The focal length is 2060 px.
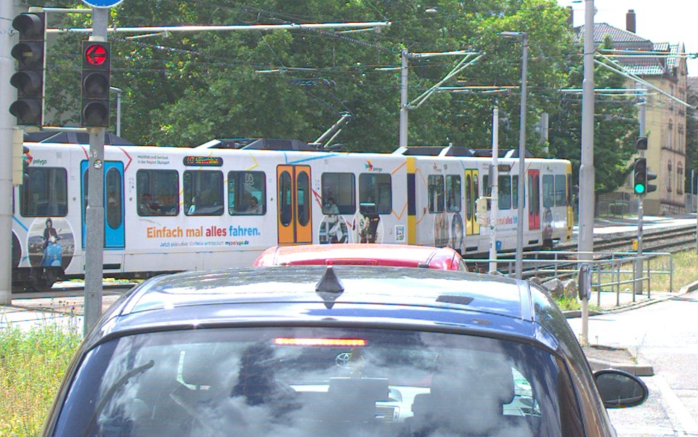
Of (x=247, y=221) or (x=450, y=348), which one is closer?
(x=450, y=348)

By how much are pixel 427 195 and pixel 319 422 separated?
53.4 metres

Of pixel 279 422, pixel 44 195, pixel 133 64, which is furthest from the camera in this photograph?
pixel 133 64

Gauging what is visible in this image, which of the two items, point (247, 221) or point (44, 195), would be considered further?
point (247, 221)

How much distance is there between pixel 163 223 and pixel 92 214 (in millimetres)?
2452

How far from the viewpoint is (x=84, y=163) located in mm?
47538

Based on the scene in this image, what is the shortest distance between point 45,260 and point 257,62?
1049 inches

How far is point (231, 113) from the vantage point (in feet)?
236

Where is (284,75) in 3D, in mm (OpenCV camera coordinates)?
(-2217, -4847, 70566)

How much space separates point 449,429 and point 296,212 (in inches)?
1923

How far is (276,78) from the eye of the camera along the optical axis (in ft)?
230

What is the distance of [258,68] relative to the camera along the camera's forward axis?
70754mm

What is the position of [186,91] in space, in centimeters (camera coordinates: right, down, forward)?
(-620, -479, 7844)

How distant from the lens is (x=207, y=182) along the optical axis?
50.9 m

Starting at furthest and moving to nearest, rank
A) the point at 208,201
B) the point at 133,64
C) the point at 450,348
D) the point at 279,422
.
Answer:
1. the point at 133,64
2. the point at 208,201
3. the point at 279,422
4. the point at 450,348

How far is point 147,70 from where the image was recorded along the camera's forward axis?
75414mm

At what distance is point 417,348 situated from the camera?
15.3 ft

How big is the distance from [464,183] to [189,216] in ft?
44.3

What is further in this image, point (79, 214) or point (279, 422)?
point (79, 214)

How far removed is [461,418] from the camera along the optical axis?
574 cm

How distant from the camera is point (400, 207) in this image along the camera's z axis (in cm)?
5808

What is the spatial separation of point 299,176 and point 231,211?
8.36 feet

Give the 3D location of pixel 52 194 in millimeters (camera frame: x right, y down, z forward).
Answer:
(-6715, -540, 46637)
